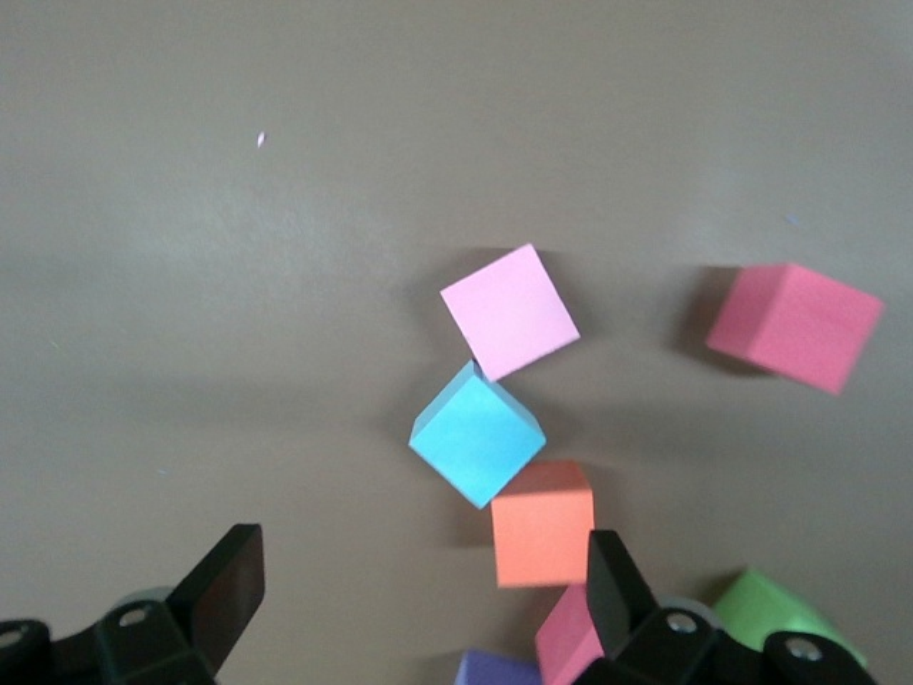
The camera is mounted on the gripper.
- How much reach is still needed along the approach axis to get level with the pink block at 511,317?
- The pink block at 511,317 is 16.2 centimetres ahead.
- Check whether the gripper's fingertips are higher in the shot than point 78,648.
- Yes.
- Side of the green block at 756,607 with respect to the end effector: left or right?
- Easy: right.
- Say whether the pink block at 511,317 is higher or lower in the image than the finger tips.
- The pink block at 511,317 is higher in the image.
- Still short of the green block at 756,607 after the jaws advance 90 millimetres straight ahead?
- yes
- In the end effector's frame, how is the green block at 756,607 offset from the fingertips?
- Move the gripper 21.3 centimetres to the right, 13.3 centimetres down and 20.1 centimetres forward.
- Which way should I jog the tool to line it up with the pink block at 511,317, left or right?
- Right for the pink block at 511,317.
